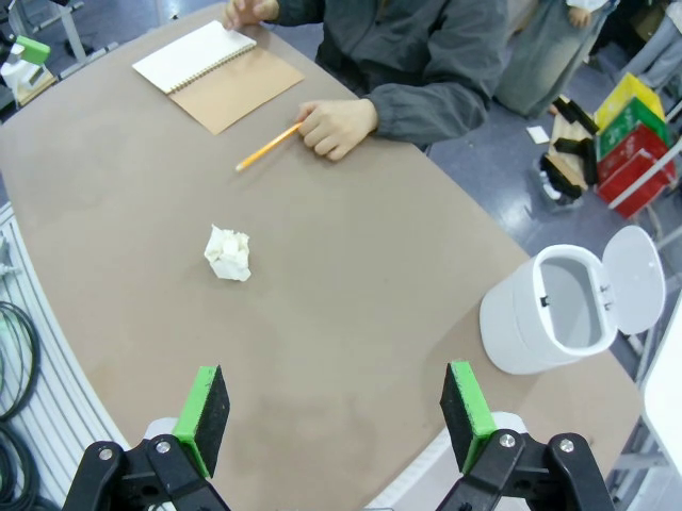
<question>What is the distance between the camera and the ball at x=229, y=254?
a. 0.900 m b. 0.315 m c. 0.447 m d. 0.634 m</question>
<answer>c</answer>
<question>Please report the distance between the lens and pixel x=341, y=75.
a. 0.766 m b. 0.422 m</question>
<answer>a</answer>
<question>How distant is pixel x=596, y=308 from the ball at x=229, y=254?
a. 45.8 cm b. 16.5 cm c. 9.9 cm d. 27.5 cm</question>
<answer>a</answer>
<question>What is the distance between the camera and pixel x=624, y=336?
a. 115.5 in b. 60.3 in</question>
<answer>b</answer>
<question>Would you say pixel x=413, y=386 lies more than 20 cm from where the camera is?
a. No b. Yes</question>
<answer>b</answer>
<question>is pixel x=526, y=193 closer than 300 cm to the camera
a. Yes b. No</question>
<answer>a</answer>
